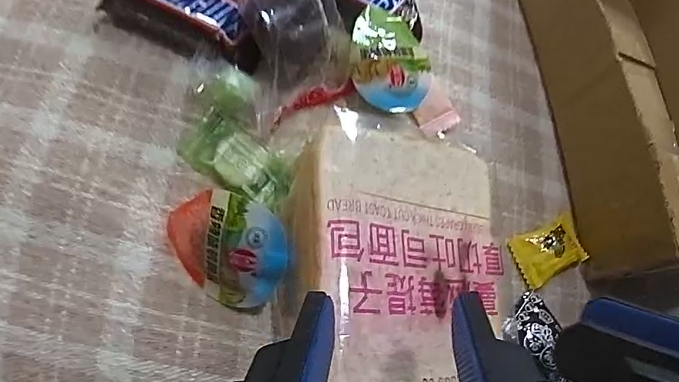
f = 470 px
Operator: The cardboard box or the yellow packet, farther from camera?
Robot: cardboard box
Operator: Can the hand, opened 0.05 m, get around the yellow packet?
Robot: Yep
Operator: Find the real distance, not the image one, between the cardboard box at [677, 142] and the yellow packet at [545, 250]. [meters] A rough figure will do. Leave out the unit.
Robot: 0.20
